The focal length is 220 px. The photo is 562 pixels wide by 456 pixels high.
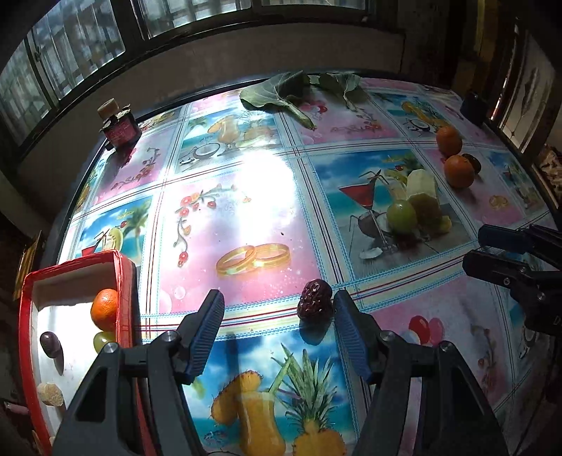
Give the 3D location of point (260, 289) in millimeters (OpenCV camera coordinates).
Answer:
(-12, 35, 142)

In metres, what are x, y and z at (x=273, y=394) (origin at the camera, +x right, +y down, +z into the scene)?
(-0.003, 0.096, 0.106)

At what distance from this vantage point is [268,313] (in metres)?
0.133

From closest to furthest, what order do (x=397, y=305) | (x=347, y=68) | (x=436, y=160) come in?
(x=397, y=305) → (x=436, y=160) → (x=347, y=68)

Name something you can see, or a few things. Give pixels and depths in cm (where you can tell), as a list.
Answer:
- wrinkled dark red date (315, 304): 11.8 cm
- red box (125, 281): 13.0 cm
- green grape (103, 341)

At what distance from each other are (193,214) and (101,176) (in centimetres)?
22.3

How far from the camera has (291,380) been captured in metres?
0.110

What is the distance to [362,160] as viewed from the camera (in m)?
0.195

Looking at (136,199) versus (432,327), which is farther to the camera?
(136,199)

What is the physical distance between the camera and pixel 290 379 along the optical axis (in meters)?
0.111

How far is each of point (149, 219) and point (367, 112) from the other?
29.8 centimetres

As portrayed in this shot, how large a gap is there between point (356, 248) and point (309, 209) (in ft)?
0.159

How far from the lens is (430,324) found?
113mm

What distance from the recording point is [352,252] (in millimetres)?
148

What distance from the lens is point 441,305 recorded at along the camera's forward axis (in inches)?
4.65

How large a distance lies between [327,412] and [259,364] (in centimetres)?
5.4

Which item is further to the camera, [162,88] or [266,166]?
[162,88]

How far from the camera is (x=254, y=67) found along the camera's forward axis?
0.681 metres
